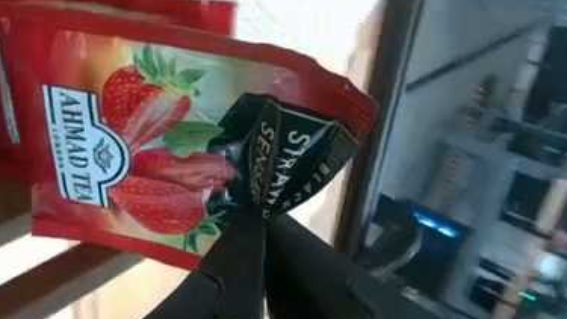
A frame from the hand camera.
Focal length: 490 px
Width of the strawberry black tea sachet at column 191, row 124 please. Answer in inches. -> 2.8 in
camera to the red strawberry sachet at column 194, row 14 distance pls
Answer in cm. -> 10.6 cm
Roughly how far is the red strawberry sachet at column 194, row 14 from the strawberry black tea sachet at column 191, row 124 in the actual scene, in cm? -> 2.5 cm
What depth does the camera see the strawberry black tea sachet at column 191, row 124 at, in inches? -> 4.0 in
